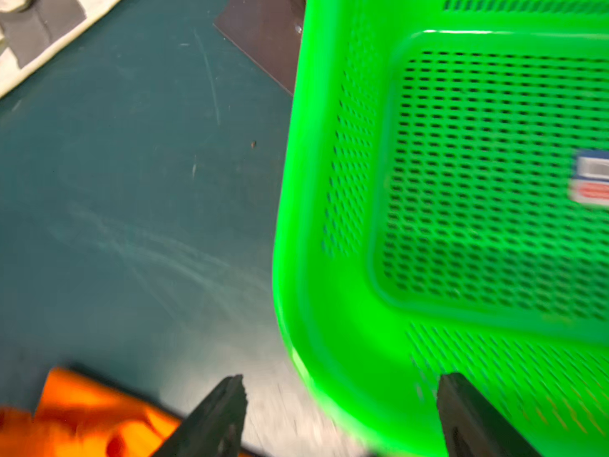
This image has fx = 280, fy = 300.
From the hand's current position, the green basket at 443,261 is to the right.
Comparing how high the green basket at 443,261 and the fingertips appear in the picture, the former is higher.
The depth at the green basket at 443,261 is 20 centimeters.
